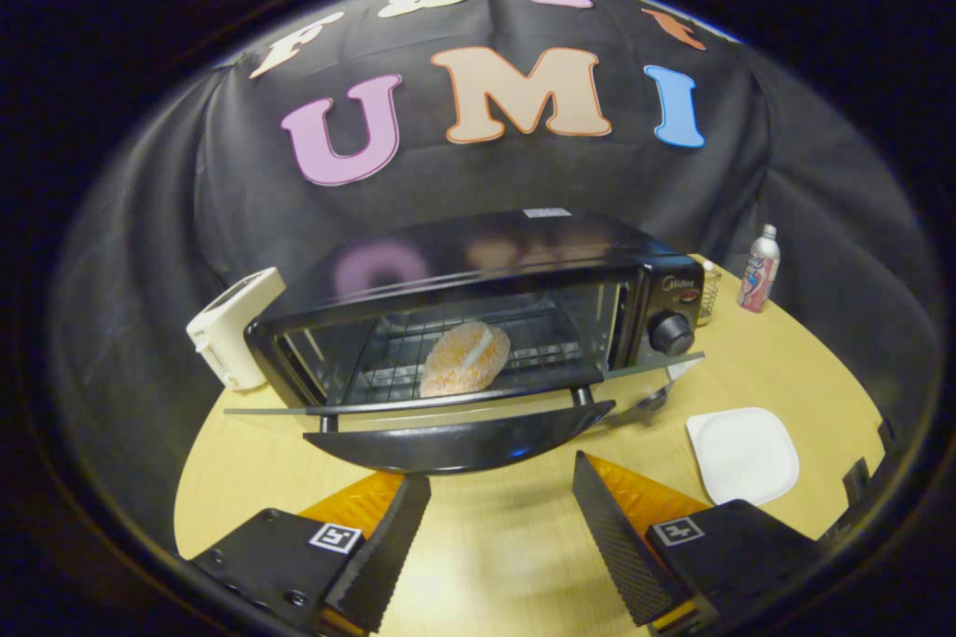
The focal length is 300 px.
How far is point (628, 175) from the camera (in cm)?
54.7
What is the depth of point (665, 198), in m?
0.585
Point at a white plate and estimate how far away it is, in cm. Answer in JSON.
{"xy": [742, 454], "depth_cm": 21.8}
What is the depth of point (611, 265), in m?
0.167
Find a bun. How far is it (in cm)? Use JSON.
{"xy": [464, 359], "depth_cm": 22.0}
